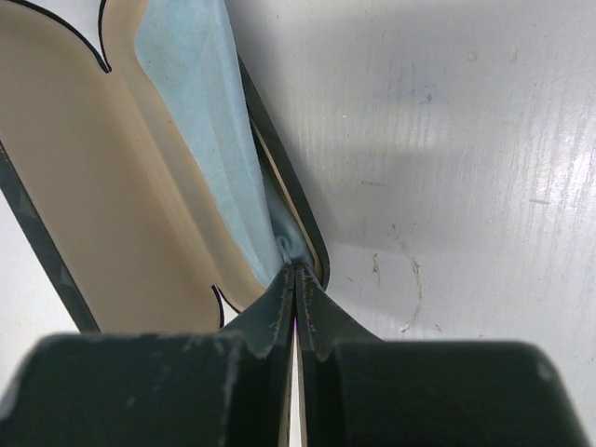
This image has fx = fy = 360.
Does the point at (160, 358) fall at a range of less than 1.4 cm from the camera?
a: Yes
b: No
b

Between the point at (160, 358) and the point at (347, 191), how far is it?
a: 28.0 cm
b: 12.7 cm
b

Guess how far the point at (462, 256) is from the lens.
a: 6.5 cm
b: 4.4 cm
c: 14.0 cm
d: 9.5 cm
c

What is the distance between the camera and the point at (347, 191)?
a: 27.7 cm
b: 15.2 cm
b

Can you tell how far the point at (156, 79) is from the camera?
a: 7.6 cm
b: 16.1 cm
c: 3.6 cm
b

